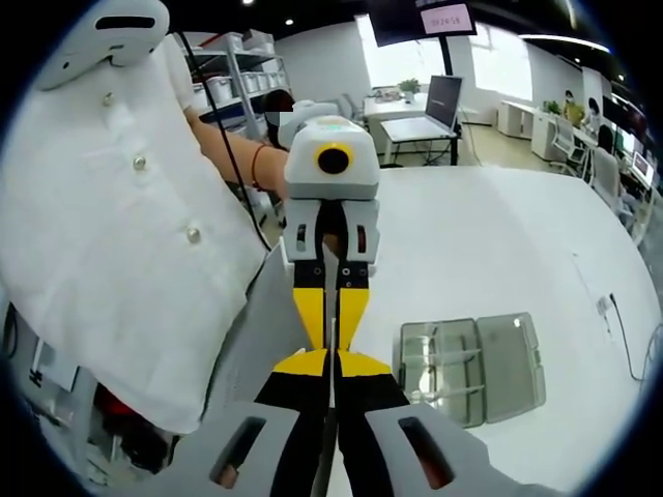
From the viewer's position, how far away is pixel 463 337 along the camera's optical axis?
289mm

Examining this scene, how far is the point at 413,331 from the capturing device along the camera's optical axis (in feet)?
0.994

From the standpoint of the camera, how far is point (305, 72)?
2.891 m

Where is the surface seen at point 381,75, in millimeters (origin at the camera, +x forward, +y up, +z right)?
(3185, 3512, 972)

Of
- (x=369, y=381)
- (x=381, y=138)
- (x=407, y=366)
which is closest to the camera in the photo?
(x=369, y=381)

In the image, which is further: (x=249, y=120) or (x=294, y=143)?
(x=249, y=120)

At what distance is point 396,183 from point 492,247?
14.84 inches

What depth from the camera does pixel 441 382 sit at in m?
0.250

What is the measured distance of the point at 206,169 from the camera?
0.692ft

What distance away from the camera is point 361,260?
0.161 m

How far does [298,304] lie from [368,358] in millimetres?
62

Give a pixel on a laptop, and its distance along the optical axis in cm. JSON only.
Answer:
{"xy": [444, 99], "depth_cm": 64.9}

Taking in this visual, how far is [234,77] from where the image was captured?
137.1 cm

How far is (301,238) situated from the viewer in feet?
0.558

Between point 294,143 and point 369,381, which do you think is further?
point 294,143

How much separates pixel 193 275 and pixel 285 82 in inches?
138.91

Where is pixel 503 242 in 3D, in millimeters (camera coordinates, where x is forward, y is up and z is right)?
(397, 23, 401)

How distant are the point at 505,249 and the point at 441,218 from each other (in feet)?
0.596
